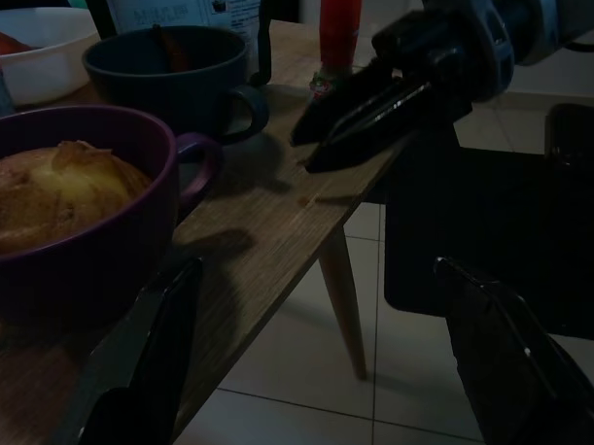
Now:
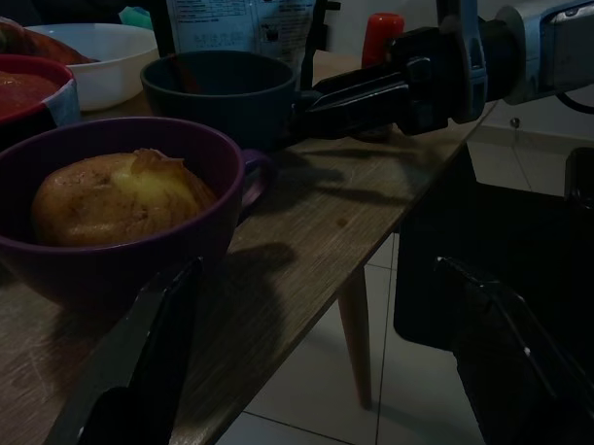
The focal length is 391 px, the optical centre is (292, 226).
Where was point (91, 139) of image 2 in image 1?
[15, 134]
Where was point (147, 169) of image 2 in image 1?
[71, 163]
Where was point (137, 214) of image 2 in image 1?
[62, 213]
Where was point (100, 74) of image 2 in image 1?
[41, 62]
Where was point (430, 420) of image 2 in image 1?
[425, 385]
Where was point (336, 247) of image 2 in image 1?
[297, 228]
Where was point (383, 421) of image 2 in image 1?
[379, 390]
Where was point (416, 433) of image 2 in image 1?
[412, 399]
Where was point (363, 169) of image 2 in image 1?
hidden
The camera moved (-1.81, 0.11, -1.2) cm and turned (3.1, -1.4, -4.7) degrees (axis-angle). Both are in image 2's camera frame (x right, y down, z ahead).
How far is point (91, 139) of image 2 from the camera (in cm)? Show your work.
Match in image 1: (15, 134)
Lens distortion: small
With the camera's turn undone = (15, 134) rotated by (-3.1, 1.4, 4.7) degrees = (40, 136)
Disparity in x = 40 - 91 = -51 px
Pixels from centre = 40 - 292 = -252 px
Depth = (focal length * move right - pixels from centre * move ahead) / disparity = (391 * (-1.81) - (-252) * (-1.2)) / (-51) = (-707.71 - 302.4) / (-51) = -1010.11 / (-51) = 19.8 cm
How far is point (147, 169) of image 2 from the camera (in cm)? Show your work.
Match in image 1: (71, 163)
Lens distortion: small
With the camera's turn undone = (71, 163) rotated by (-3.1, 1.4, 4.7) degrees = (90, 168)
Disparity in x = 90 - 147 = -57 px
Pixels from centre = 90 - 292 = -202 px
Depth = (focal length * move right - pixels from centre * move ahead) / disparity = (391 * (-1.81) - (-202) * (-1.2)) / (-57) = (-707.71 - 242.4) / (-57) = -950.11 / (-57) = 16.7 cm
